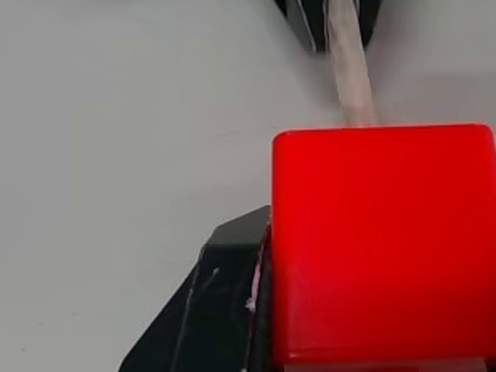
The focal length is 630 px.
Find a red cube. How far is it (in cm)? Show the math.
Pixel: (389, 234)
Edges: (390, 127), (400, 367)
Apparent size = √((400 − 390)² + (367 − 127)²) = 240 px
Physical size ≈ 3.0 cm
Distance = focal length × physical size / apparent size = 630 × 3.0 / 240 = 7.9 cm
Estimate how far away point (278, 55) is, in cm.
11.8
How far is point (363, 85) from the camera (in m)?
0.103
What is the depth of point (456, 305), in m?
0.071
